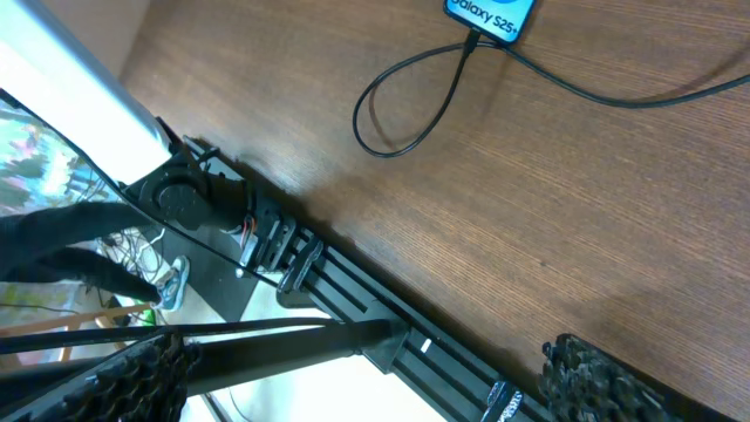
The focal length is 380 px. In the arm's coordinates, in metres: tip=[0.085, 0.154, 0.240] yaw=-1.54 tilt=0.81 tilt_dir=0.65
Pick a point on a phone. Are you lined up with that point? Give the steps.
Phone: pixel (498, 16)
Where the gripper would land if lowered straight down: (535, 308)
Error right in the image ≈ -0.009 m
Error up in the image ≈ 0.260 m
Image right, in the arm's axes = (cos(yaw), sin(yaw)) = (cos(-1.54), sin(-1.54)) = (0.031, -1.000)
Image up, in the arm's axes = (-sin(yaw), cos(yaw)) = (1.000, 0.031)
Move = error right · image right + error up · image up = -0.009 · (0.031, -1.000) + 0.260 · (1.000, 0.031) = (0.260, 0.017) m
New position = tip + move = (0.085, 0.154) + (0.260, 0.017) = (0.345, 0.171) m
Length of the move = √(0.260² + 0.017²) = 0.261 m
Lined up (within 0.02 m)? 0.261 ≥ 0.02, so no
